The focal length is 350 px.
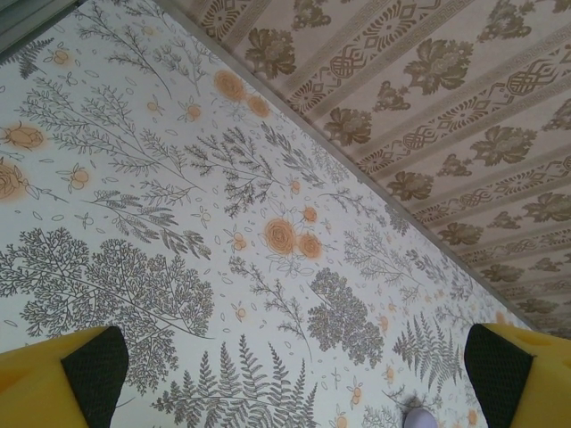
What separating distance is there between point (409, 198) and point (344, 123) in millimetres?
173

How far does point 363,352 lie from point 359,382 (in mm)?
32

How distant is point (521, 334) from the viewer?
0.082 meters

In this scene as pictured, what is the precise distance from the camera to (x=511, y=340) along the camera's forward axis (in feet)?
0.259

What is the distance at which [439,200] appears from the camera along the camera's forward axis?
0.544m

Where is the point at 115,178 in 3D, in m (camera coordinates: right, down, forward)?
(-0.143, -0.030, 0.286)

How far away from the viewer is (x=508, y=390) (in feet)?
0.260

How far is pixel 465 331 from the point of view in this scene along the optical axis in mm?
544

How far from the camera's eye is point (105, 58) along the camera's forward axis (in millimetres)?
314

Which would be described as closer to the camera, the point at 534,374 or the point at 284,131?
the point at 534,374

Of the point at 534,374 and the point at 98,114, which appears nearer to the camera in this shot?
the point at 534,374

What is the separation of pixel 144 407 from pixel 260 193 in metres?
0.219

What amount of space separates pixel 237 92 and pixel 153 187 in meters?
0.165

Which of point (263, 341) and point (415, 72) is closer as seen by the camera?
point (263, 341)

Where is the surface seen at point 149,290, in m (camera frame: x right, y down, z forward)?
(-0.111, 0.060, 0.275)

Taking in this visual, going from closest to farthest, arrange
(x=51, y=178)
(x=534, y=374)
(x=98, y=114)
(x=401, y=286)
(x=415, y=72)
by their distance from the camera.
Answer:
1. (x=534, y=374)
2. (x=51, y=178)
3. (x=98, y=114)
4. (x=415, y=72)
5. (x=401, y=286)

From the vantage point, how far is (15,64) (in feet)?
0.876

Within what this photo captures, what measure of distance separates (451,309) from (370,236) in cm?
19.7

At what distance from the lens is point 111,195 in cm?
28.0

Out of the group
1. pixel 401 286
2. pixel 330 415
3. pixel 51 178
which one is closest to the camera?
pixel 51 178

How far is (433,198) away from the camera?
54.4 centimetres

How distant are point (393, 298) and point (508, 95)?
0.277m

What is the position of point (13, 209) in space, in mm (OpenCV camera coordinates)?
(-190, -3, 237)
